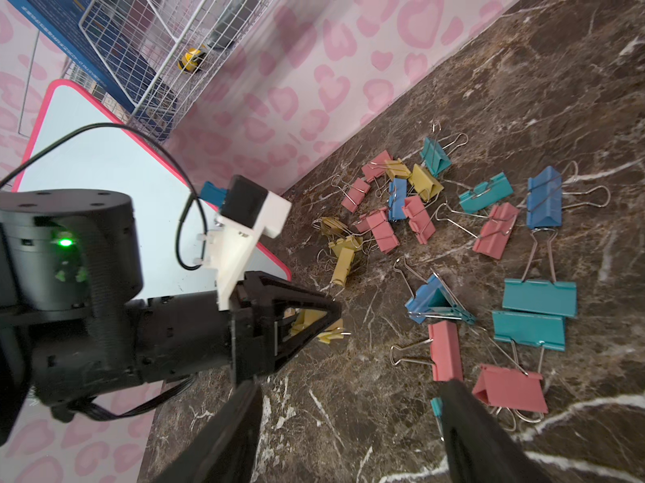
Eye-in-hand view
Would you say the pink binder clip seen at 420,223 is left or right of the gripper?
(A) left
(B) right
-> (B) right
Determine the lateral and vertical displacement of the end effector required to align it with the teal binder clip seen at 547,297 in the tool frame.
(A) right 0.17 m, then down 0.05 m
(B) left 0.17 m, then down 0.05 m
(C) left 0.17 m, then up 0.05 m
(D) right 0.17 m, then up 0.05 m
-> (A) right 0.17 m, then down 0.05 m
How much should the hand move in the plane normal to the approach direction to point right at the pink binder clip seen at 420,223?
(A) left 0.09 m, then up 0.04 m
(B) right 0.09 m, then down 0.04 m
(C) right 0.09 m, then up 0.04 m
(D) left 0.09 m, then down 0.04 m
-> (B) right 0.09 m, then down 0.04 m
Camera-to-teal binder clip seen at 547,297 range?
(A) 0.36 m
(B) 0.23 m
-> (B) 0.23 m
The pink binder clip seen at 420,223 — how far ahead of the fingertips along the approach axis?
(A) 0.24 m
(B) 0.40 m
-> (A) 0.24 m
